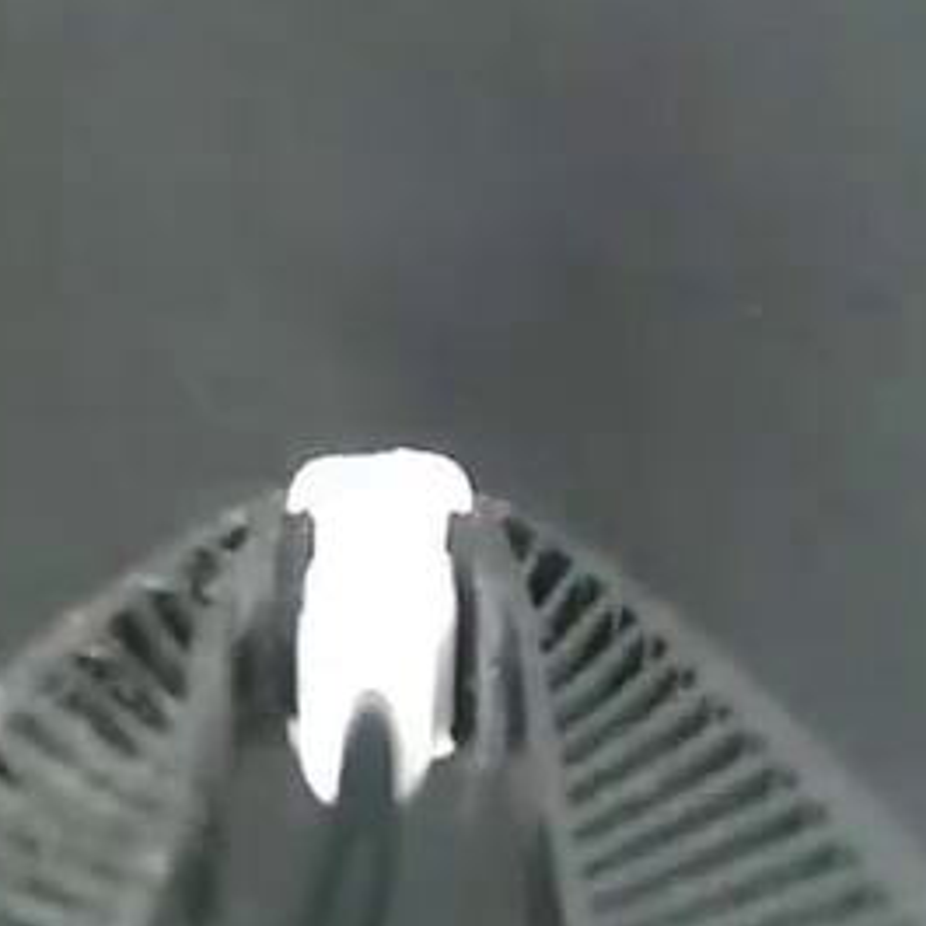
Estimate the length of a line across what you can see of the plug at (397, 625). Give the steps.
Physical size ≈ 1.2 cm
Endpoints: (298, 625), (456, 625)
Size in the image = 456 - 298 = 158 px
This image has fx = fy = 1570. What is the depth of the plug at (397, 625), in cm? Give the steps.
Depth = focal length × physical size / size in the image = 1570 × 1.2 / 158 = 11.9 cm
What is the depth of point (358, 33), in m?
0.22
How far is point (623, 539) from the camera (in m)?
0.21
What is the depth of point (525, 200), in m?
0.22
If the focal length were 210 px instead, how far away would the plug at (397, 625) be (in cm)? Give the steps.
Depth = focal length × physical size / size in the image = 210 × 1.2 / 158 = 1.6 cm
